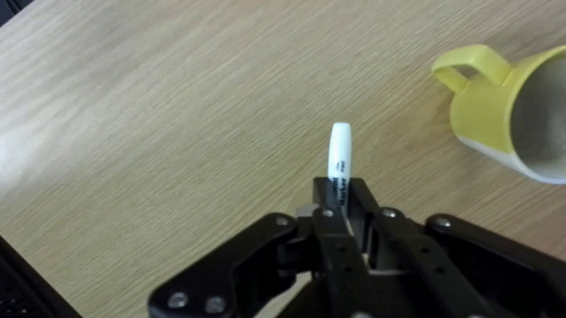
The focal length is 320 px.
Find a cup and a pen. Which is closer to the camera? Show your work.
Cup: pixel (507, 107), depth ≈ 22.0 cm
Pen: pixel (341, 135), depth ≈ 16.3 cm
Compare the depths: 16.3 < 22.0
Answer: pen
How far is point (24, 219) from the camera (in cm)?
32.4
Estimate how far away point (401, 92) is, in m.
0.324
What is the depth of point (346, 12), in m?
0.303
